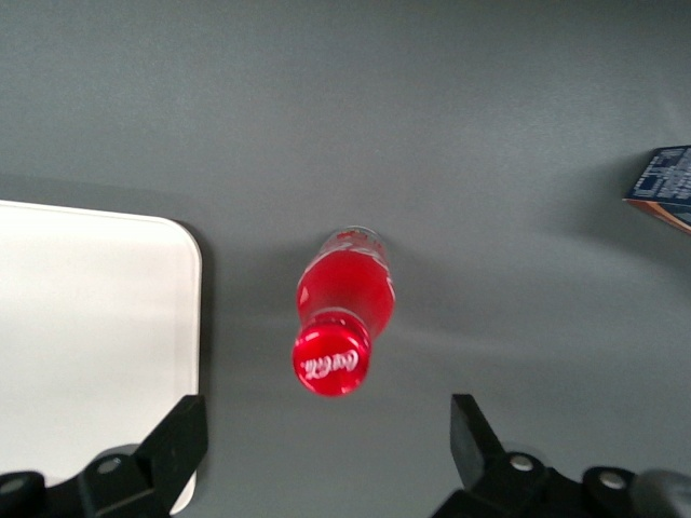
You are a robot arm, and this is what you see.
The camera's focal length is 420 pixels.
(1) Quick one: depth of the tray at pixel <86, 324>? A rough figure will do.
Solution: 346 millimetres.
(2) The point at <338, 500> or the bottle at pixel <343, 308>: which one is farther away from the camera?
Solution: The point at <338, 500>.
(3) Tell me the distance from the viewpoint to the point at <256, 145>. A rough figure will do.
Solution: 316 millimetres.
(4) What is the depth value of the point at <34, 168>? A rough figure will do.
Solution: 325 millimetres.
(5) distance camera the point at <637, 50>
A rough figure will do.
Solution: 294 millimetres.
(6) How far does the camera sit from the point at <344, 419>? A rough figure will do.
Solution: 358 millimetres.
